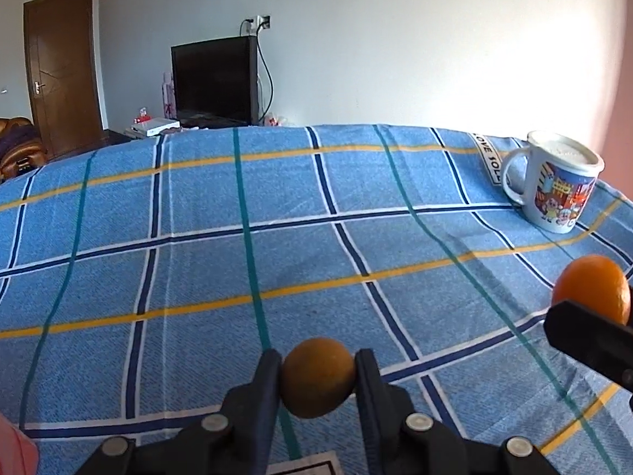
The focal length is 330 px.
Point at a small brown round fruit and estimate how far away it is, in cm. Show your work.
Pixel: (317, 377)
Edge pixels: (317, 337), (317, 417)
Size in the image = 417 − 337 = 80 px
Actual size ≈ 2.7 cm
Depth = focal length × actual size / size in the image = 330 × 2.7 / 80 = 11.1 cm
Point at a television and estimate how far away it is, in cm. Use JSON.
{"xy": [215, 81], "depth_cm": 142.2}
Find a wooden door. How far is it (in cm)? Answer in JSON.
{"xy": [65, 70], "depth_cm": 247.5}
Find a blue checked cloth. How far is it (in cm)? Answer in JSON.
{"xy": [218, 256], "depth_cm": 24.2}
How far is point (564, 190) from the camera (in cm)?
27.4
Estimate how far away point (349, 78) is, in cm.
116.7
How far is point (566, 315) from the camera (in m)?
0.089
